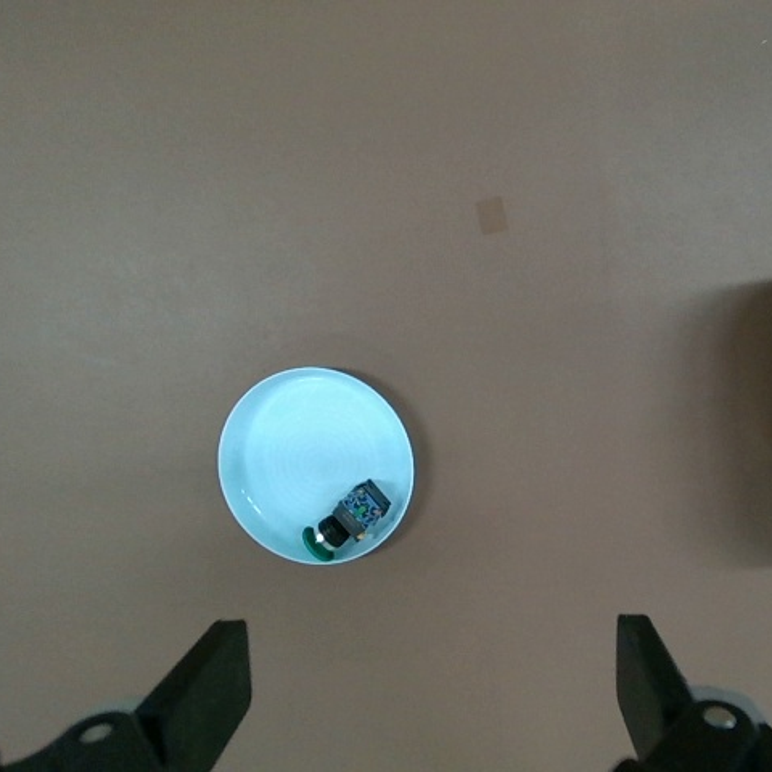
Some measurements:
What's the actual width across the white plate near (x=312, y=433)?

7.3 in

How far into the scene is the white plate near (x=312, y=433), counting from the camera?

23.1 in

